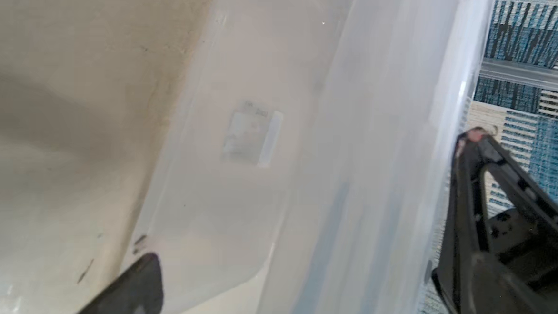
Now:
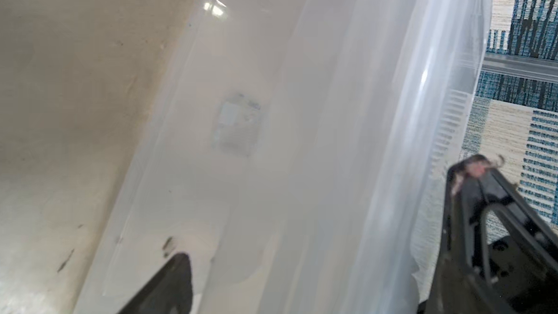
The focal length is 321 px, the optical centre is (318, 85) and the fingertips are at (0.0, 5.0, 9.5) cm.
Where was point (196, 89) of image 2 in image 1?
[213, 95]
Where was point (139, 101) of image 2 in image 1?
[161, 107]
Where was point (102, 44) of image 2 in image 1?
[127, 50]
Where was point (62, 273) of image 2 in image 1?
[81, 284]
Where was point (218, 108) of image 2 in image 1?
[230, 117]
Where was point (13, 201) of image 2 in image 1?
[37, 214]
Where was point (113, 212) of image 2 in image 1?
[138, 221]
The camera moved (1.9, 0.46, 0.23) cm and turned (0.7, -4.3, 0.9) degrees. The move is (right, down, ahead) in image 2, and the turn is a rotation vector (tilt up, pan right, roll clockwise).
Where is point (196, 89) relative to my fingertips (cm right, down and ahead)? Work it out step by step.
Match in image 1: (213, 95)
Lens distortion: small
With the camera's turn undone = (213, 95) rotated by (-0.7, 4.3, -0.9) degrees = (239, 100)
Parallax in x = 239 - 196 = 43 px
Pixels from centre = 239 - 318 = -79 px
Depth = (focal length * move right - pixels from centre * move ahead) / parallax = (321 * 1.9 - (-79) * 0.23) / 43 = (609.9 - (-18.17)) / 43 = 628.07 / 43 = 14.6 cm
Right of the camera = (x - centre x) * depth / focal length = (196 - 318) * 14.6 / 321 = -5.5 cm
Down from the camera = (y - centre y) * depth / focal length = (89 - 85) * 14.6 / 321 = 0.2 cm
Offset = (right, down, depth) - fingertips = (-5.5, 0.2, 14.6) - (0.0, 5.0, 9.5) = (-5.5, -4.8, 5.1) cm
Is that point where the fingertips would close? no
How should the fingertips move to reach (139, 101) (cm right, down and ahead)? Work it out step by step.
Match in image 1: (161, 107)
Lens distortion: small
With the camera's turn undone = (161, 107) rotated by (-0.7, 4.3, -0.9) degrees = (190, 112)
Parallax in x = 190 - 139 = 51 px
Pixels from centre = 190 - 318 = -128 px
Depth = (focal length * move right - pixels from centre * move ahead) / parallax = (321 * 1.9 - (-128) * 0.23) / 51 = (609.9 - (-29.44)) / 51 = 639.34 / 51 = 12.5 cm
Right of the camera = (x - centre x) * depth / focal length = (139 - 318) * 12.5 / 321 = -7.0 cm
Down from the camera = (y - centre y) * depth / focal length = (101 - 85) * 12.5 / 321 = 0.6 cm
Offset = (right, down, depth) - fingertips = (-7.0, 0.6, 12.5) - (0.0, 5.0, 9.5) = (-7.0, -4.4, 3.0) cm
Is that point where the fingertips would close? no
